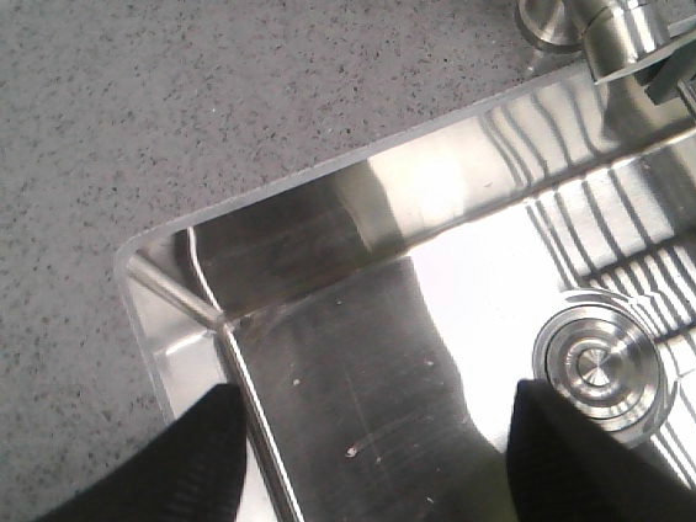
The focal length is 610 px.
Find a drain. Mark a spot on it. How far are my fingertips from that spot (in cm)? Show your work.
Where the fingertips would meet: pixel (379, 419), depth ≈ 12.0 cm
Drain: pixel (595, 353), depth ≈ 53.2 cm
Forward = object depth − fingertip depth = 53.2 − 12.0 = 41.2 cm
Right of the fingertips ≈ 19.0 cm
Down from the fingertips ≈ 4.5 cm
Distance = √(forward² + right² + down²) = √(41.2² + 19.0² + 4.5²) = 45.6 cm
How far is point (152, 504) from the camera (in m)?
0.075
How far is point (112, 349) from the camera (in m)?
0.306
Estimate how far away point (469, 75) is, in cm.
36.3
